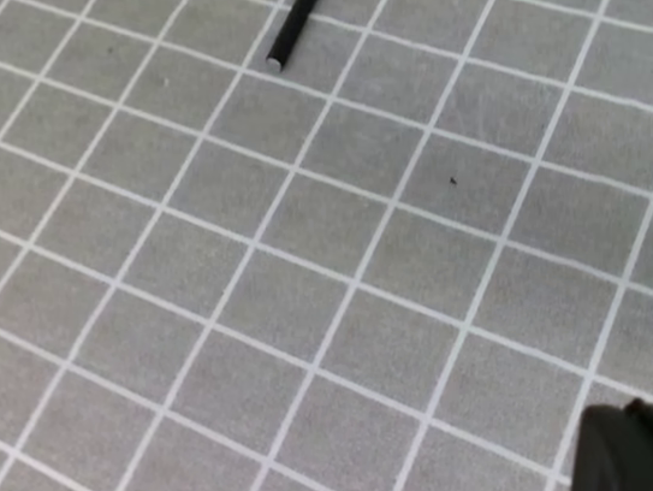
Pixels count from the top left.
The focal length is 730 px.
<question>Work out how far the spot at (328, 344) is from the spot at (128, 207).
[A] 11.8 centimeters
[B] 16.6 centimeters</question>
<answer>A</answer>
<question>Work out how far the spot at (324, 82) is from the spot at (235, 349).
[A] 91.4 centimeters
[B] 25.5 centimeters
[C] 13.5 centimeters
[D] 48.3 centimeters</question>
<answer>C</answer>
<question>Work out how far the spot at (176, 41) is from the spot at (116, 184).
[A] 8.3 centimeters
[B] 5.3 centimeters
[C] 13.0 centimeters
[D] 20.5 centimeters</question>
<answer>A</answer>
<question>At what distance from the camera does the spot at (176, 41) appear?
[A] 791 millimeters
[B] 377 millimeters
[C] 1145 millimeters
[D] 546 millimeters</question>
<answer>B</answer>
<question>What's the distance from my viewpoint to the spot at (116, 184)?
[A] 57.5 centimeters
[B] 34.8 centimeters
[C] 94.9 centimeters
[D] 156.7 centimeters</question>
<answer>B</answer>
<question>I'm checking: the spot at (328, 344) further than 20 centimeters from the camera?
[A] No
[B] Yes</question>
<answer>B</answer>
